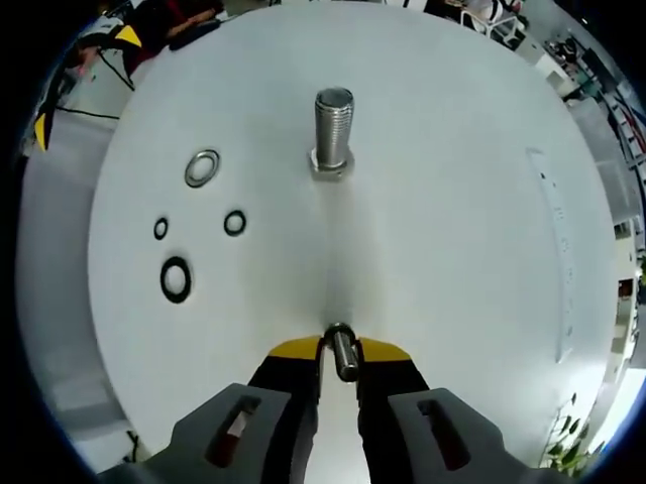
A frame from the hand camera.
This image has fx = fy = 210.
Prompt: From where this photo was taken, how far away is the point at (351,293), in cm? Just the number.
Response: 13.5

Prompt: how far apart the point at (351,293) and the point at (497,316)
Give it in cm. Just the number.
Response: 13.2

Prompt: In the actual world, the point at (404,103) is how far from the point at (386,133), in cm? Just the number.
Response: 5.0

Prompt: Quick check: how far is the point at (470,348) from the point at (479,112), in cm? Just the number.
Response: 25.0

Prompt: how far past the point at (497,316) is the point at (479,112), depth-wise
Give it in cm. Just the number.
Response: 3.3

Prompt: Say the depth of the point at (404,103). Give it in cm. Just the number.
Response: 16.2

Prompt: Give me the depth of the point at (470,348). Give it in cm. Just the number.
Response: 13.1

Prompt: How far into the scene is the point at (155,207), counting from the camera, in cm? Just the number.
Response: 14.0

